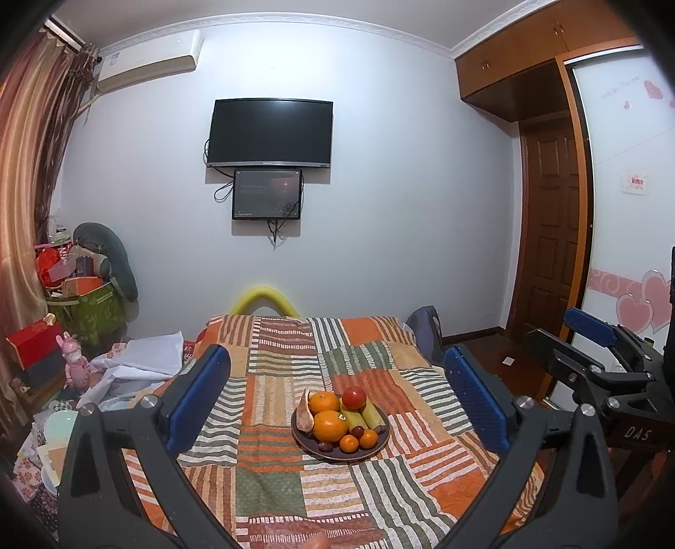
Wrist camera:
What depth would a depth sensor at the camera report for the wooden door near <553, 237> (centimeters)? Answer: 153
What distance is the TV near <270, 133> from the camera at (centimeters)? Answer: 131
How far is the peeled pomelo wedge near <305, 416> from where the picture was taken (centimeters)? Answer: 43
